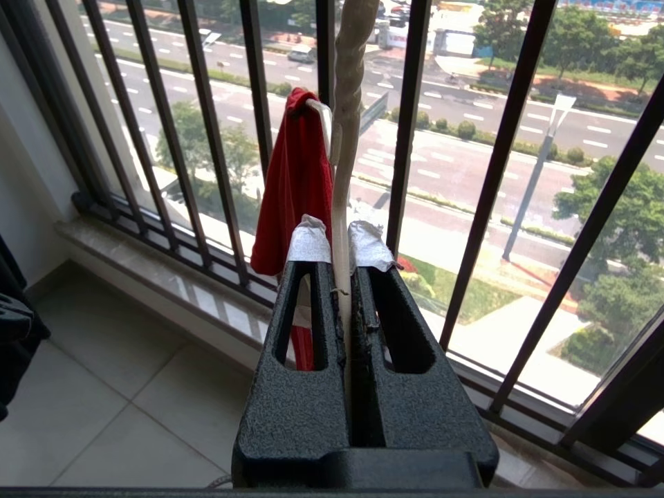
Of the point at (541, 464) and the point at (210, 357), nearest the camera position is the point at (541, 464).
Subtracting the depth of the point at (30, 385) from that of the point at (86, 200) gives 0.19m.
The point at (86, 200) and the point at (210, 357) sit about 0.68m from each other.
The photo places the point at (34, 422) at a depth of 1.17m.
The estimated distance from the point at (541, 464) to the point at (30, 385) is 1.36m.
The distance separating the point at (87, 335) and the point at (115, 424) is roughly 0.32m.
The depth at the point at (115, 424) is 1.20m.
The camera sees the point at (87, 335) at a depth of 1.36m.
